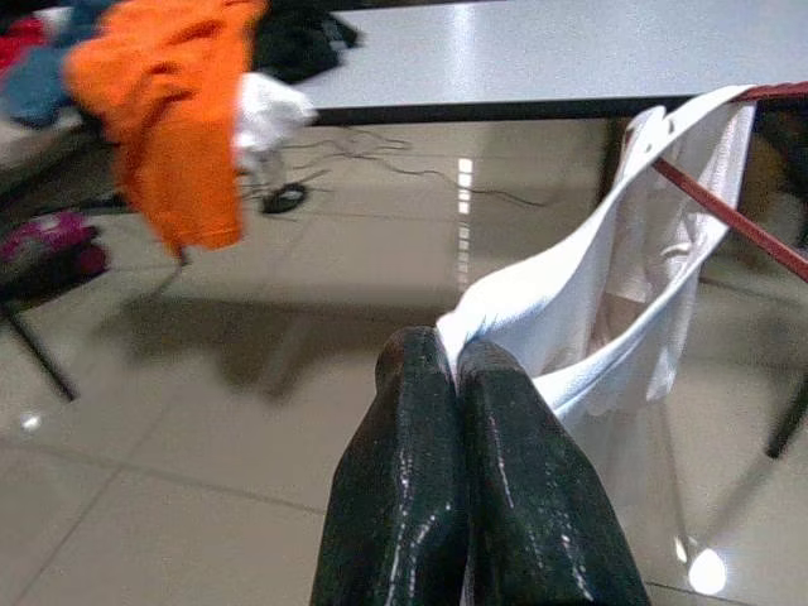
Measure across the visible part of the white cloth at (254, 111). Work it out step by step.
Actual size ≈ 7.8 cm
Edge pixels: (239, 94), (282, 142)
Apparent size = √((282 - 239)² + (142 - 94)²) = 64 px
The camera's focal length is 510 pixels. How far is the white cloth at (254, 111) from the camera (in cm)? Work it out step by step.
Distance from the camera = focal length · actual size / apparent size = 510 · 7.8 / 64 = 62.2 cm
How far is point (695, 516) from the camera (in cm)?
88.9
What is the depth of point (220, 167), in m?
0.651
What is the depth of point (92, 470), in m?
1.054
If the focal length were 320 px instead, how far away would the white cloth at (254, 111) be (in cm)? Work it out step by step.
Distance from the camera = focal length · actual size / apparent size = 320 · 7.8 / 64 = 39.0 cm
